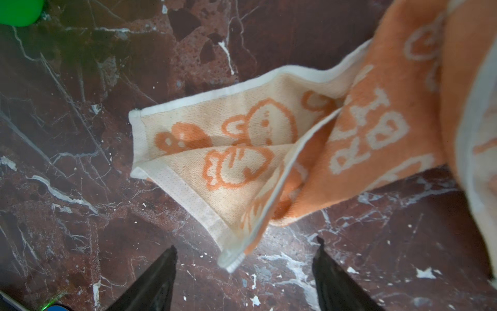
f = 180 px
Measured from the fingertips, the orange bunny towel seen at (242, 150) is 7.1 cm away.
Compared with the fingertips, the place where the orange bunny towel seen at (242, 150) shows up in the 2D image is higher.
